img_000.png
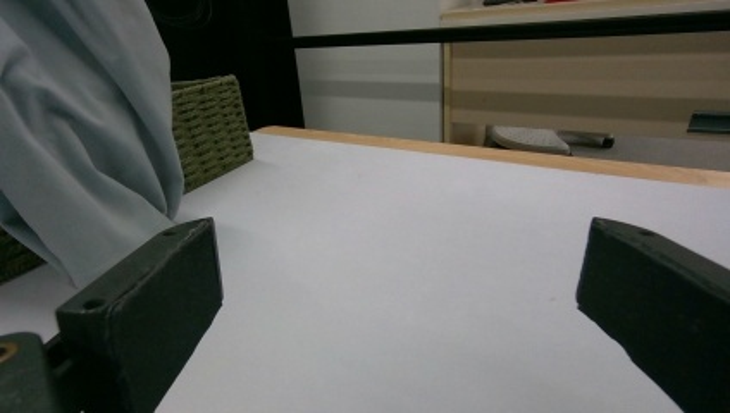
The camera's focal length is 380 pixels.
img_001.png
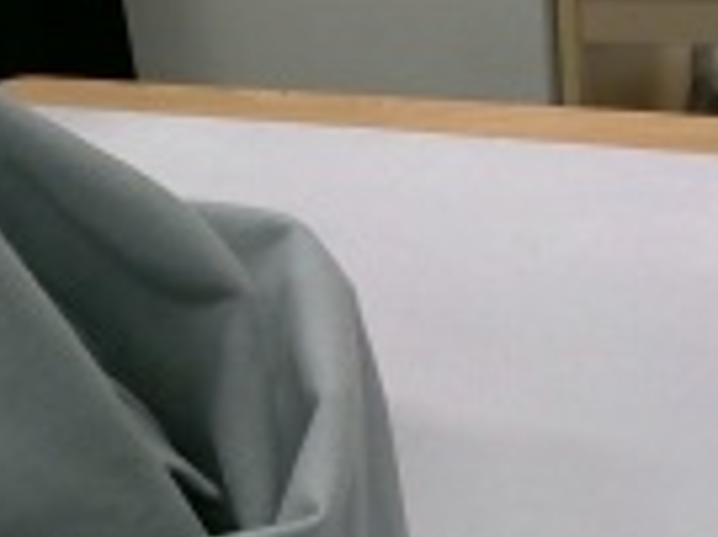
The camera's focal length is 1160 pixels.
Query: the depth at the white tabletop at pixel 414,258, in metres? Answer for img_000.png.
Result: It's about 0.302 m away.
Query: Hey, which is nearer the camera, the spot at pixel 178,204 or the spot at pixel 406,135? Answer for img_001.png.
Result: It's the spot at pixel 178,204.
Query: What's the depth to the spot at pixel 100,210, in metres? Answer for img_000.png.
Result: Approximately 0.278 m.
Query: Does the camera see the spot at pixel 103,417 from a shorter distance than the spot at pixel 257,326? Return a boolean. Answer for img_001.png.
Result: True
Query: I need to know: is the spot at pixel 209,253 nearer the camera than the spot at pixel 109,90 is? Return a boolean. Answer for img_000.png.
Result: True
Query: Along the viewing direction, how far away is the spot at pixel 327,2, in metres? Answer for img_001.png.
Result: Its depth is about 1.728 m.
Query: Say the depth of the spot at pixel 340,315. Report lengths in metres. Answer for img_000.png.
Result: It's roughly 0.255 m from the lens.
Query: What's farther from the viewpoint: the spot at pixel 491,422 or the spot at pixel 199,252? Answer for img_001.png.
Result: It would be the spot at pixel 491,422.
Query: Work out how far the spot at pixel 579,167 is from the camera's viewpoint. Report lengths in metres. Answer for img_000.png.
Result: Around 0.454 m.
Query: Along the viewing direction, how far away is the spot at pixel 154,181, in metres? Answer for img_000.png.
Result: It's 0.324 m away.
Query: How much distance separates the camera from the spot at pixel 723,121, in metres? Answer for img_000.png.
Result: Somewhere near 1.106 m.
